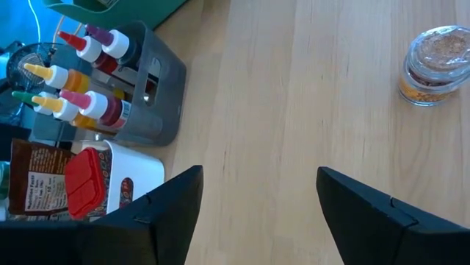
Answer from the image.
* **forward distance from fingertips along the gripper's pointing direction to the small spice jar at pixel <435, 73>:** 66 millimetres
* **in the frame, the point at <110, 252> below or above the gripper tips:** below
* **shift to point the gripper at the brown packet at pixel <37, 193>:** left 219 millimetres / down 86 millimetres
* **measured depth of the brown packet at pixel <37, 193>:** 245 millimetres
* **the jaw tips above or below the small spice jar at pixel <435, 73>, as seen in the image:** below
